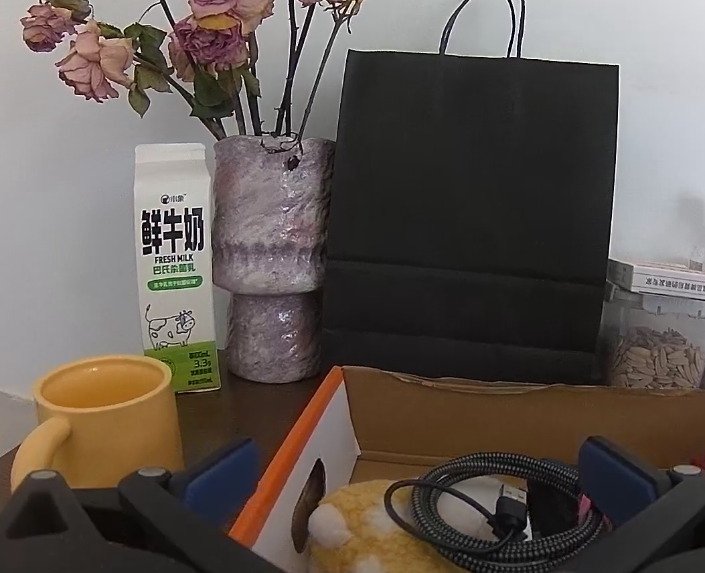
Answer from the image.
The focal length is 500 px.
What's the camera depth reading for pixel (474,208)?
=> 16.6 inches.
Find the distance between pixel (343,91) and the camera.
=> 17.2 inches.
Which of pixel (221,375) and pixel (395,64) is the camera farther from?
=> Pixel (221,375).
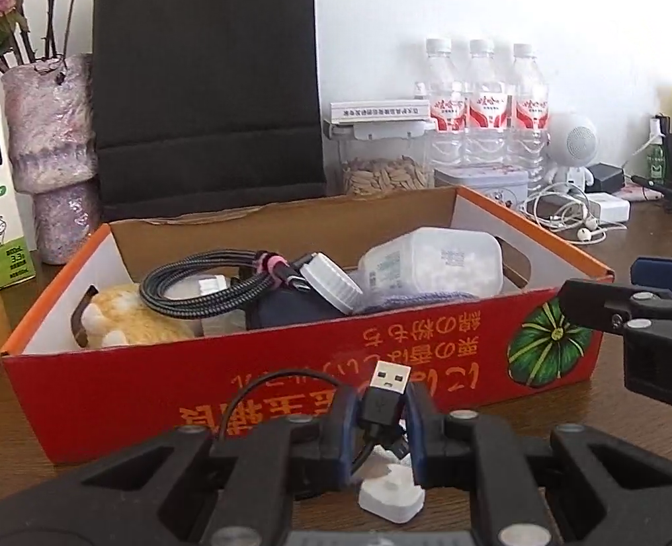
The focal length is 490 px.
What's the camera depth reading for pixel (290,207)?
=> 16.7 inches.
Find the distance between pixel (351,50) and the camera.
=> 23.3 inches.
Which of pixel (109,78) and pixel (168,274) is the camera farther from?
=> Pixel (109,78).
